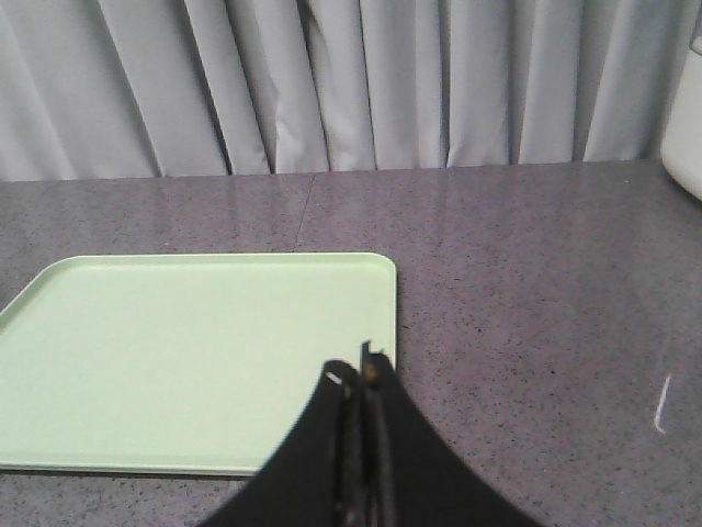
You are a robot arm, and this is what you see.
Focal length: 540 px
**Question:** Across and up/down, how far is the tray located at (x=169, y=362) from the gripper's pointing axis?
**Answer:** left: 15.5 cm, down: 17.8 cm

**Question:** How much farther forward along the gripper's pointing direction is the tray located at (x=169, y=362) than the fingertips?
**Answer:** 29.6 cm

